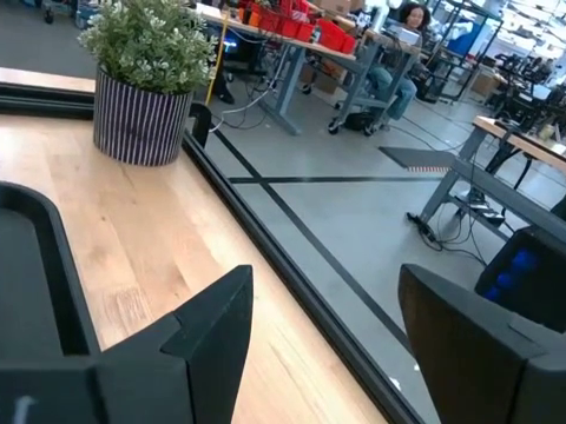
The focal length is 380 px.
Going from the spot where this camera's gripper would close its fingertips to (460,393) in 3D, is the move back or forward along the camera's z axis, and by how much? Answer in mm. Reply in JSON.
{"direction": "back", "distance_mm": 35}

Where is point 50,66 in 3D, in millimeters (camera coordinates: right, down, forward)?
(-1875, -1173, 3072)

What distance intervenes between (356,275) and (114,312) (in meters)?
1.824

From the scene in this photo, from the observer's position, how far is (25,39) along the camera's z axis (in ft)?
11.079

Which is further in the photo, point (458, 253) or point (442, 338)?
point (458, 253)

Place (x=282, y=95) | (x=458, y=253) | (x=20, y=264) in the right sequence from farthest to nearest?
(x=282, y=95)
(x=458, y=253)
(x=20, y=264)

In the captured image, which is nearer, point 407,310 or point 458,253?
point 407,310

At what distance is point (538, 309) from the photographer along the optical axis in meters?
1.992

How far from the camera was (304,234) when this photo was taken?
2.239 meters

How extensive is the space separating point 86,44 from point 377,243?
216.0 cm

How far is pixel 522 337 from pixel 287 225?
2.202 meters

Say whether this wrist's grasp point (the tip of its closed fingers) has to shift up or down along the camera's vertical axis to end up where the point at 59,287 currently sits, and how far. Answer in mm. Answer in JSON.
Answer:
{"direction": "down", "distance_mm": 48}

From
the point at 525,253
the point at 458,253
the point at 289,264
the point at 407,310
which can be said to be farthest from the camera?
the point at 458,253

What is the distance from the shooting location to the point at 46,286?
34.4 centimetres

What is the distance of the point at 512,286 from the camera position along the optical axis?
209.3cm

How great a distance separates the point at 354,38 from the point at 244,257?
3.437 m

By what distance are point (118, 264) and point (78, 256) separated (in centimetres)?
3.9

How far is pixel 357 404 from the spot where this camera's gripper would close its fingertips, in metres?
0.298

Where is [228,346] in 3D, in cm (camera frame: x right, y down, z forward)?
(-1.1, 2.8, 7.8)

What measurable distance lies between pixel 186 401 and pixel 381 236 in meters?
2.559

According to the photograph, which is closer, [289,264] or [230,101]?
[289,264]

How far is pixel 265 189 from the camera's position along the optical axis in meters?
2.561

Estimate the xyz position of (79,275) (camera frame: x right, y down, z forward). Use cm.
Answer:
(-19.8, 6.1, 37.0)

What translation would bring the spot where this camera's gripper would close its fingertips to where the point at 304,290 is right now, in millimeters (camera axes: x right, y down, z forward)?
(13, 71, 327)

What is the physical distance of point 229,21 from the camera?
9.103ft

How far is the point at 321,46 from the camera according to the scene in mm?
3355

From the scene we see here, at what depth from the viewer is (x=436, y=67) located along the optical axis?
4847 millimetres
